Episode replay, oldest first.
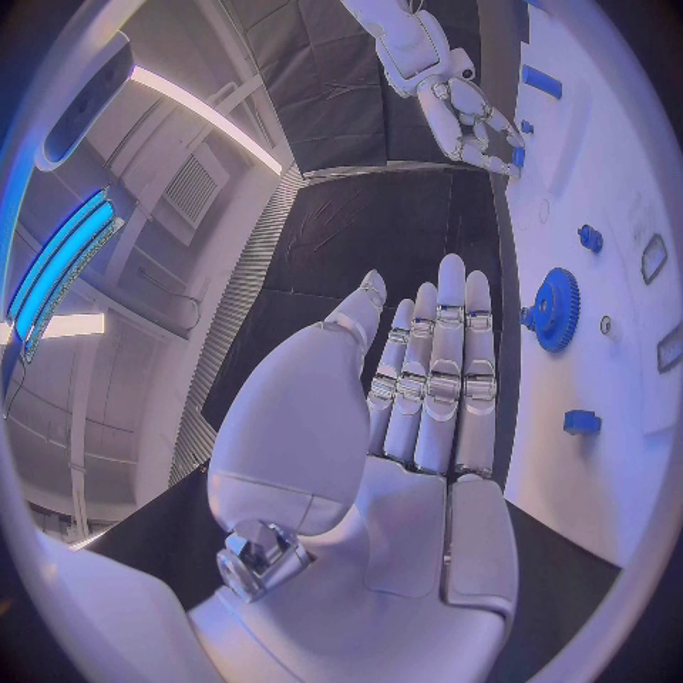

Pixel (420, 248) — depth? That's 782 mm.
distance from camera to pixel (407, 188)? 900 mm from the camera.
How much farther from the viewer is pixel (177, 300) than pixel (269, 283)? Close to 437 mm.
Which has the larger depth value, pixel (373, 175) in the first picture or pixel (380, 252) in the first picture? Looks like pixel (373, 175) in the first picture.
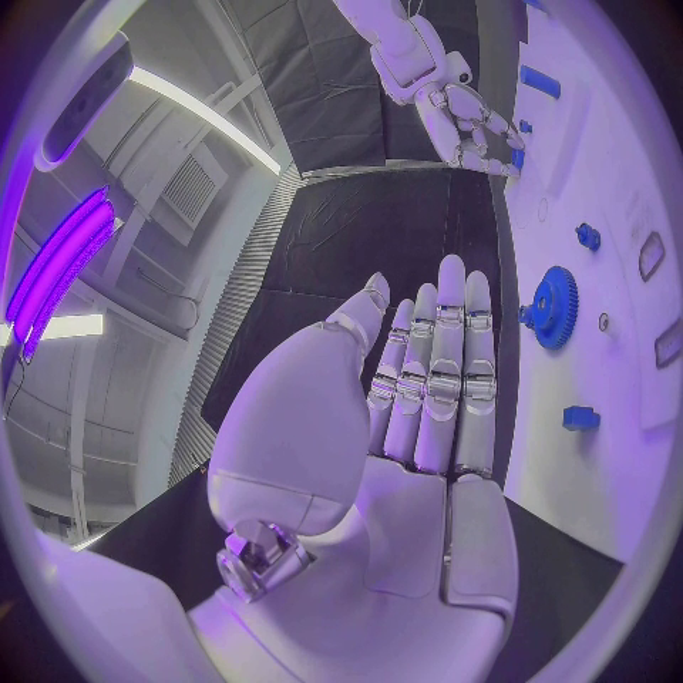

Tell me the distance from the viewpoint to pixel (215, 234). Estimated at 1679 mm.
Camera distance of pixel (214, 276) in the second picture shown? Estimated at 1477 mm.
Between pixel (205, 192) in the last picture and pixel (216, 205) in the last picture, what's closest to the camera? The closer one is pixel (205, 192) in the last picture.
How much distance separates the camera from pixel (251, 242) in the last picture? That's 1341 mm.
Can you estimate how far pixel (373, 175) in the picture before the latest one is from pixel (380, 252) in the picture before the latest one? I get 519 mm.
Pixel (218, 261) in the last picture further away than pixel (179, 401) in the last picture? Yes.
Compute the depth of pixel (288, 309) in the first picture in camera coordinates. Roughly 966 mm.
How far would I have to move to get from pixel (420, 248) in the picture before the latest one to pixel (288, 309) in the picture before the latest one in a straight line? approx 689 mm
